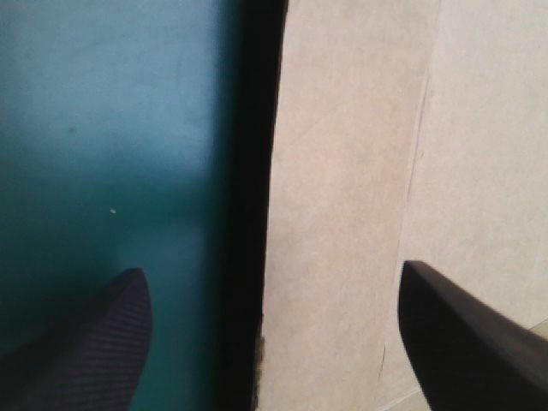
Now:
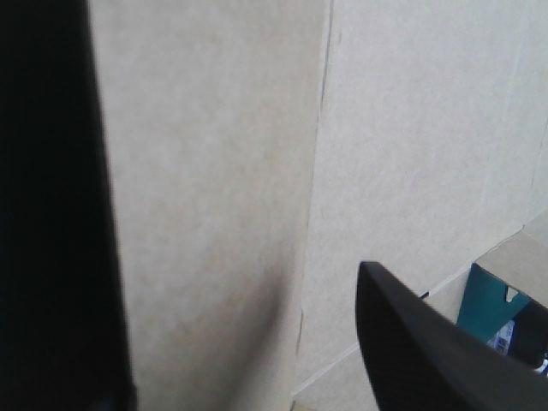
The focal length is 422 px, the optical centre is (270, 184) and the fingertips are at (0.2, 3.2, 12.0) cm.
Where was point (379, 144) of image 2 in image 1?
[447, 224]
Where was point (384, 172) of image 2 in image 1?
[450, 246]
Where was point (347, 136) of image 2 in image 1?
[424, 218]
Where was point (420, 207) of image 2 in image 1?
[479, 276]
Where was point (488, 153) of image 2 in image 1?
[539, 235]
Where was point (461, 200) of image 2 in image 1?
[515, 273]
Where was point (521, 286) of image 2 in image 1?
out of view
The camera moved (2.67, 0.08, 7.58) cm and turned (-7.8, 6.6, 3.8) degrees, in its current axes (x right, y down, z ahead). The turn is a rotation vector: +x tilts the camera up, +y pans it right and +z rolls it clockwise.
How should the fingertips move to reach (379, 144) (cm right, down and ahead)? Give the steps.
Same point in image 1: (447, 224)
Lens distortion: small, but the shift is too small to rely on once the turn is undone
Depth ≈ 18.4 cm
Right of the camera = (x − centre x) × depth / focal length = (379 − 270) × 18.4 / 422 = 4.8 cm
Down from the camera = (y − centre y) × depth / focal length = (144 − 184) × 18.4 / 422 = -1.7 cm
Offset = (right, down, depth) − fingertips = (4.8, -1.7, 18.4) − (0.2, 3.2, 12.0) = (4.6, -4.9, 6.4) cm
Would the fingertips close on that exact spot? no
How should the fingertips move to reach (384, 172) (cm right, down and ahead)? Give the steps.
Same point in image 1: (450, 246)
Lens distortion: small, but the shift is too small to rely on once the turn is undone
Depth ≈ 19.2 cm
Right of the camera = (x − centre x) × depth / focal length = (384 − 270) × 19.2 / 422 = 5.2 cm
Down from the camera = (y − centre y) × depth / focal length = (172 − 184) × 19.2 / 422 = -0.5 cm
Offset = (right, down, depth) − fingertips = (5.2, -0.5, 19.2) − (0.2, 3.2, 12.0) = (5.0, -3.7, 7.2) cm
Would the fingertips close on that exact spot? no
